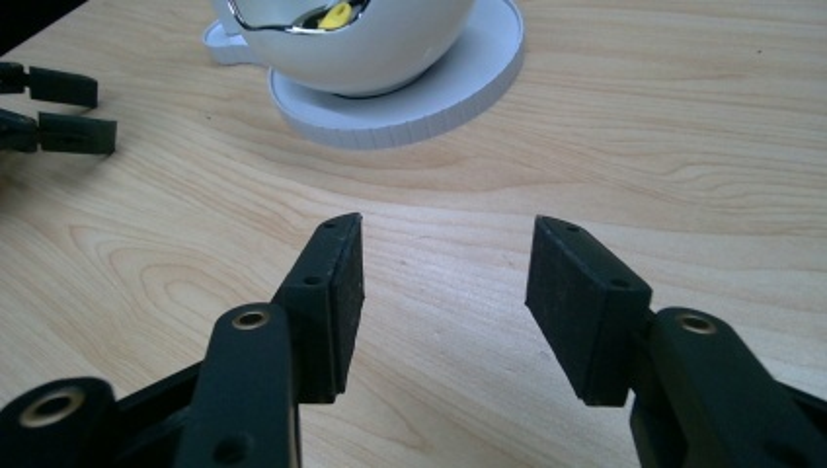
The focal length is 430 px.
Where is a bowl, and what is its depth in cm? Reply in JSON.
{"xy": [354, 47], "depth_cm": 19.2}
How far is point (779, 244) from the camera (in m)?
0.164
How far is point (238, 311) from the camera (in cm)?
7.2
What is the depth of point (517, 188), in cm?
20.4
